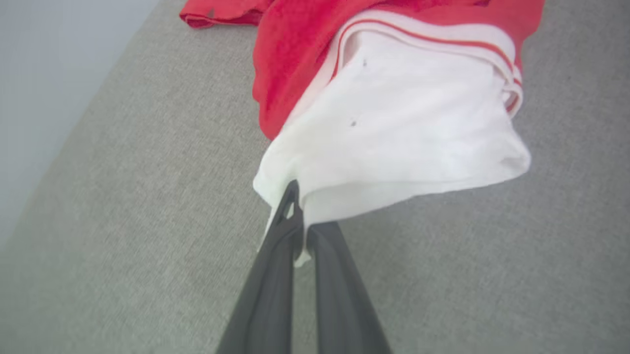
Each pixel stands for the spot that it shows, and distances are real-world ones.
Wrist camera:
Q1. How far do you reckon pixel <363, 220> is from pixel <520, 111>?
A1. 12.0cm

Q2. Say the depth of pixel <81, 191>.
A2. 20.3cm

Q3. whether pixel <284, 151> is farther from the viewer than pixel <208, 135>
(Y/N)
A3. N

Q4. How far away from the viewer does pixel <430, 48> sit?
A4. 10.3cm

